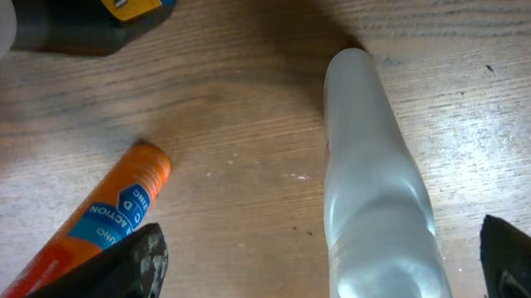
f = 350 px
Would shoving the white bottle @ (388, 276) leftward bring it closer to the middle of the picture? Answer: yes
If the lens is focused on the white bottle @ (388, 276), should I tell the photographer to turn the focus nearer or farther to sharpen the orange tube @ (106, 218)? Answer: farther
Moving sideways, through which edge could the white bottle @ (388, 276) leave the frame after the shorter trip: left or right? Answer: right
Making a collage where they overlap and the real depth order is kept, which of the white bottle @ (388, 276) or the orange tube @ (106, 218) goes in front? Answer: the white bottle
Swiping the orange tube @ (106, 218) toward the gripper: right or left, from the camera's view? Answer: right
